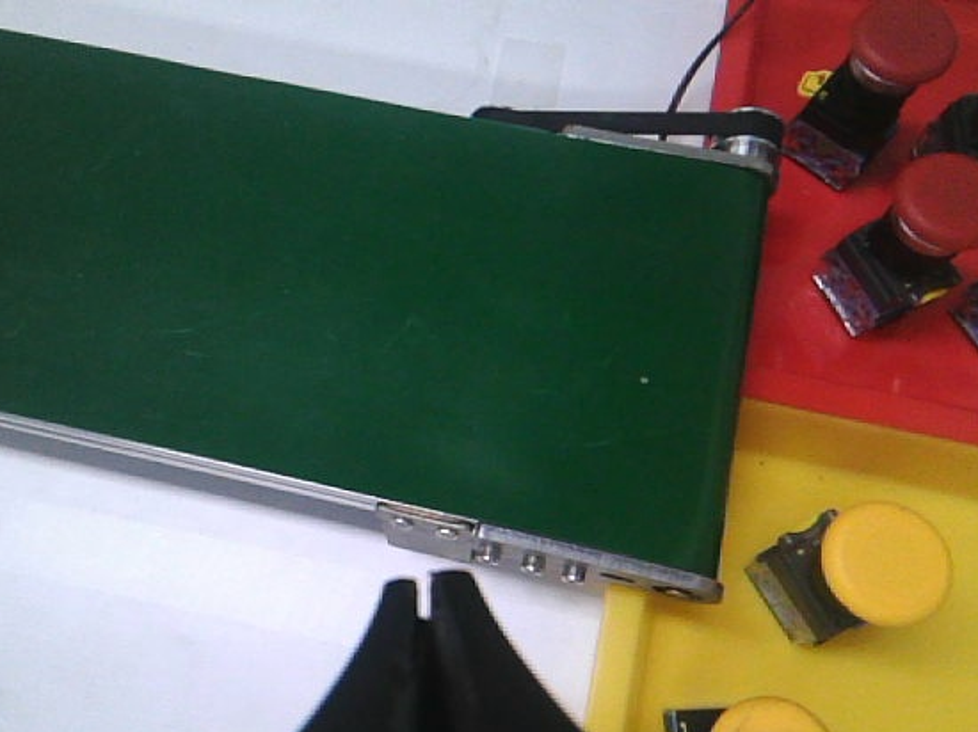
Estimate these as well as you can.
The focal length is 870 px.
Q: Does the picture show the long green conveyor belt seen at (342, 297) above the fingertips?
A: yes
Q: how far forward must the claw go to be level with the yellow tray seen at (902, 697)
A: 6.7 in
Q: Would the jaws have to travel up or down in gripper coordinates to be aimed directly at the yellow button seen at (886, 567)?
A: down
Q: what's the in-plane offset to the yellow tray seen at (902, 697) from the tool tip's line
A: right 6.8 in, then down 5.7 in
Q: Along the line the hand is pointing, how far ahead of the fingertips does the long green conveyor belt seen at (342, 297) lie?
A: 8.1 in
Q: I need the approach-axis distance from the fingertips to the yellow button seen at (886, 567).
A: 5.4 in
